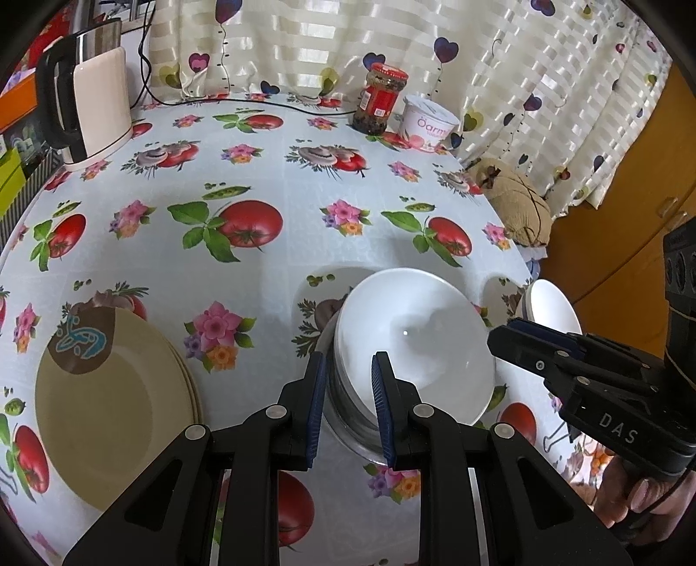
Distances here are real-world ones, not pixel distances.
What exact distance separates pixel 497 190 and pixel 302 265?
1.903ft

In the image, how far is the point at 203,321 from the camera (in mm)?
190

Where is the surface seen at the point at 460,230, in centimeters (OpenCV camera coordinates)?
(15.9, -8.6, 34.1)

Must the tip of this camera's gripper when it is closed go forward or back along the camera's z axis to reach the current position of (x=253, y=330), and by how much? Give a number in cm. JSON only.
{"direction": "forward", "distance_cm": 6.8}

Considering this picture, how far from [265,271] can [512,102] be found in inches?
26.86

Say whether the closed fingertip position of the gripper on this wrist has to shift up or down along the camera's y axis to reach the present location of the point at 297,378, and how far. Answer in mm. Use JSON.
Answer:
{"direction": "down", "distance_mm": 29}

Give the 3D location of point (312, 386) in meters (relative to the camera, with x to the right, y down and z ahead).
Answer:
(-0.013, 0.035, 0.096)

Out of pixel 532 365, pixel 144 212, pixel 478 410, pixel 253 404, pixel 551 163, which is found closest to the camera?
pixel 532 365

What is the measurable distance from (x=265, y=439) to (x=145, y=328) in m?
0.14

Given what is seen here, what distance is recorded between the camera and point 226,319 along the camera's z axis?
0.20 meters

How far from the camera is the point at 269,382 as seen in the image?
183 millimetres

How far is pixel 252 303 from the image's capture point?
0.21 m

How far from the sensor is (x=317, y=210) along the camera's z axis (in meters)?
0.28

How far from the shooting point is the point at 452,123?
0.39 metres

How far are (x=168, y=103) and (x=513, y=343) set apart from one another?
26.20 inches

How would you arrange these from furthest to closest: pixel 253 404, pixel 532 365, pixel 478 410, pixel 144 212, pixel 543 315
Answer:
1. pixel 543 315
2. pixel 144 212
3. pixel 253 404
4. pixel 478 410
5. pixel 532 365

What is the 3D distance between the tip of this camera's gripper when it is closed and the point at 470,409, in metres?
0.08

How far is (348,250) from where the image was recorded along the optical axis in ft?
0.87

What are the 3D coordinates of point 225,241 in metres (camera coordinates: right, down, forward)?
(-0.114, -0.048, 0.232)

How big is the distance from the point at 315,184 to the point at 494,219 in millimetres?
293

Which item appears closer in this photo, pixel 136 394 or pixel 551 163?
pixel 136 394

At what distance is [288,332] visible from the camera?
20.6 centimetres

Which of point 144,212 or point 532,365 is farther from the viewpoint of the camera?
point 144,212

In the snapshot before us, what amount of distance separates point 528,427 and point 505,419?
4.2 centimetres

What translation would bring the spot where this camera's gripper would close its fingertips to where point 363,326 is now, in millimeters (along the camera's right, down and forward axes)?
(11, -14, 29)

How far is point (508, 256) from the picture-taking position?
0.34 metres

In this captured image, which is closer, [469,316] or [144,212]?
[469,316]
